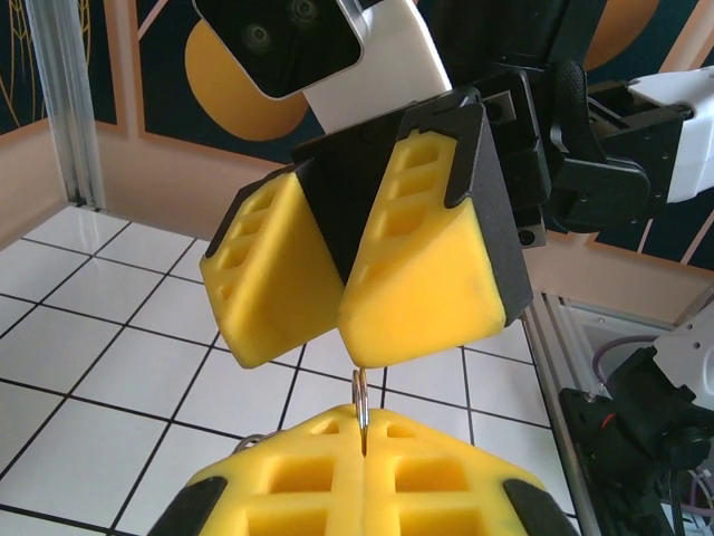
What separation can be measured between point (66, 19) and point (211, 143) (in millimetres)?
228

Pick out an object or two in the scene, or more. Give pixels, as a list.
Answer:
- keyring [360, 393]

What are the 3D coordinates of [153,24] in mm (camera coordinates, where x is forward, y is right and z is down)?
(574, -264, -323)

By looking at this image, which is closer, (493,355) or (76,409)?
(76,409)

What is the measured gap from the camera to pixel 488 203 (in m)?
0.104

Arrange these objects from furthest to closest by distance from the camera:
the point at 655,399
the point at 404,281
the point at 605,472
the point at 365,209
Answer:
1. the point at 605,472
2. the point at 655,399
3. the point at 365,209
4. the point at 404,281

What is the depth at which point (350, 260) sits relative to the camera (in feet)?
0.543

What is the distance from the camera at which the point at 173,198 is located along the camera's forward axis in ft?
2.334

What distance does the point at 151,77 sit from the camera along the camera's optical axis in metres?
0.612

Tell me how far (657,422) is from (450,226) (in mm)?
406

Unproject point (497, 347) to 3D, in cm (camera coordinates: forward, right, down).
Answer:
(60.0, 19.4, 10.5)

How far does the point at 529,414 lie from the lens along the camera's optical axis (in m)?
0.513

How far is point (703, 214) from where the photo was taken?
2.069ft

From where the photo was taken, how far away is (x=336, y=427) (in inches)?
3.21

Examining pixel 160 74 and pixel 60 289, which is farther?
pixel 160 74

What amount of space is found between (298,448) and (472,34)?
176mm

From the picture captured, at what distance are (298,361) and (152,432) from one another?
0.167 metres

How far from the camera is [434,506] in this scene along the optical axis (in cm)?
5.8
